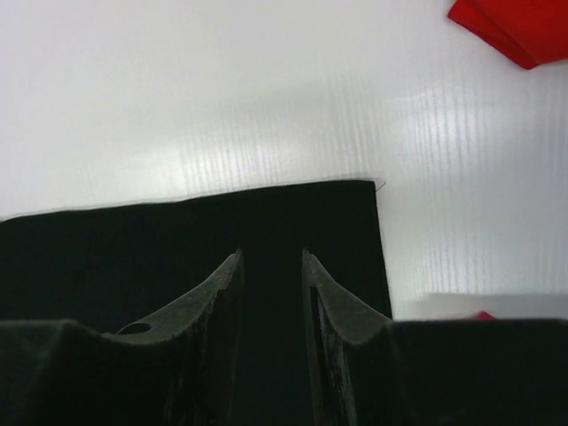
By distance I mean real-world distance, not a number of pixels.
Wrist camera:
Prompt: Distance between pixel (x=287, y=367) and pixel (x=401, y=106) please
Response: Straight line: 20 centimeters.

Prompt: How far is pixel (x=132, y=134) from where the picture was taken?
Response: It's roughly 25 centimeters from the lens.

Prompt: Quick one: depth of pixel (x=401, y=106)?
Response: I'd estimate 21 centimeters.

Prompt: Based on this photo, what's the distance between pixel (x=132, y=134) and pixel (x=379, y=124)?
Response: Approximately 17 centimeters.

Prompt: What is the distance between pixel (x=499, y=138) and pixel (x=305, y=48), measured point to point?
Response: Around 13 centimeters.

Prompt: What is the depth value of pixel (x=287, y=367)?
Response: Around 26 centimeters.

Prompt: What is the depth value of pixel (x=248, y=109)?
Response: I'd say 23 centimeters.

